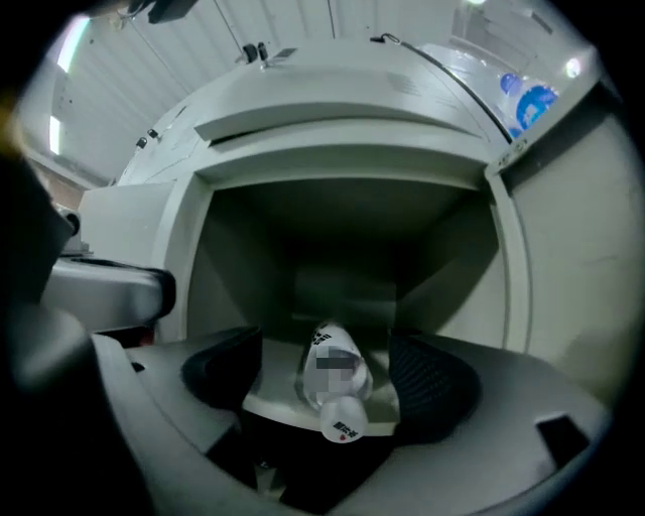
Is the point at (414, 229) further back in the scene than the point at (280, 308)? (Y/N)
N
How far away does the point at (201, 178) sit from the point where this was shot? Reply in plain English.
The camera is 4.4 in from the point at (201, 178).
depth from camera for the point at (414, 198)
Reply in plain English.
Maybe 6.6 in.
Tell me how far into the scene the point at (450, 331) sits, measured from the camera. Reply in plain English.
That's 6.4 in.
What is the direct line distance between the point at (280, 308) and the point at (450, 331)? Reply in plain English.
It comes to 14.2 in.
Quick one: depth of the point at (352, 122)? Reply in plain English.
3.4 in or so.
